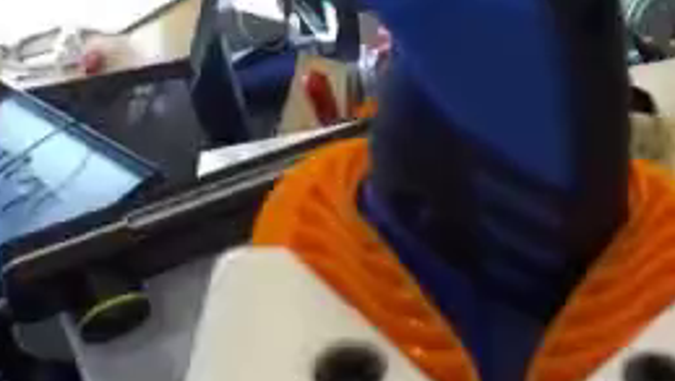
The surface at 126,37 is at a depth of five feet.
